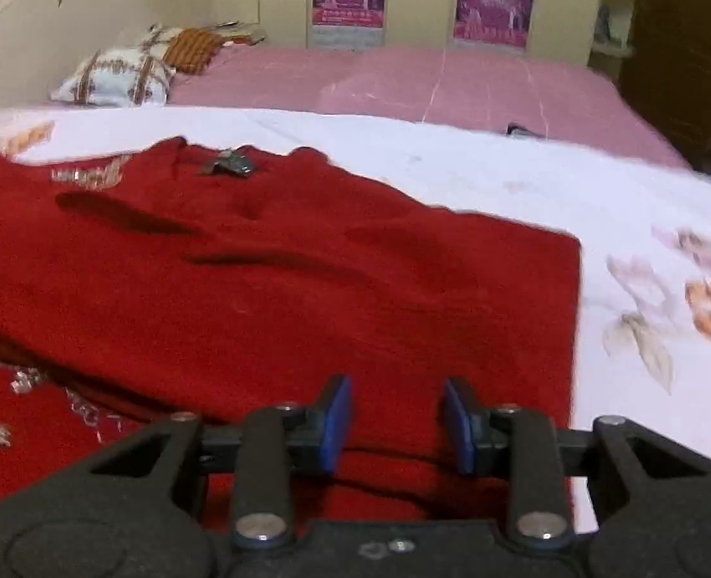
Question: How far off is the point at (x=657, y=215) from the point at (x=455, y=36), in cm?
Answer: Around 239.3 cm, point to point.

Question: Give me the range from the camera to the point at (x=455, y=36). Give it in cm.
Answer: The point at (x=455, y=36) sits about 229.1 cm away.

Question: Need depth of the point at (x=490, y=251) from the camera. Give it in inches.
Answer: Roughly 8.3 in.

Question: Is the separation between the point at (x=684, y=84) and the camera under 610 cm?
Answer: Yes.

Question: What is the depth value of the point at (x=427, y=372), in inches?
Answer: Approximately 6.1 in.

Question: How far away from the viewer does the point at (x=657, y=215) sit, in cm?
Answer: Maybe 30.4 cm.

